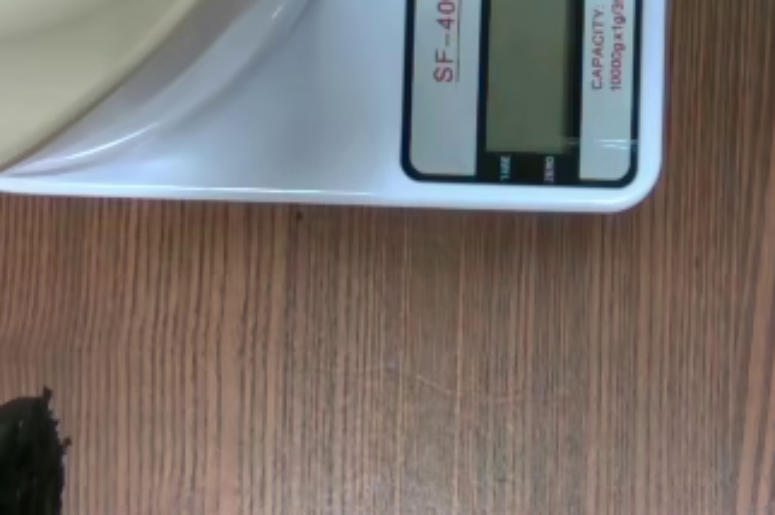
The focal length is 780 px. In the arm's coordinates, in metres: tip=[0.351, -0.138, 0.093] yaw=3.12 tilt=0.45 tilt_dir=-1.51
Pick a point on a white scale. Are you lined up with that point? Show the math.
White scale: pixel (410, 63)
Spot straight below the gripper: (453, 300)
Gap right in the picture ≈ -0.010 m
Gap up in the picture ≈ 0.058 m
Picture right, in the arm's axes = (cos(yaw), sin(yaw)) = (cos(3.12), sin(3.12)) = (-1.000, 0.022)
Picture up, in the arm's axes = (-sin(yaw), cos(yaw)) = (-0.022, -1.000)
Move = gap right * picture right + gap up * picture up = -0.010 * (-1.000, 0.022) + 0.058 * (-0.022, -1.000) = (0.009, -0.058) m
New position = tip + move = (0.351, -0.138) + (0.009, -0.058) = (0.360, -0.196) m
Distance to move = sqrt(0.009^2 + (-0.058)^2) = 0.059 m
Lined up (within 0.02 m)? 0.059 >= 0.02, so no
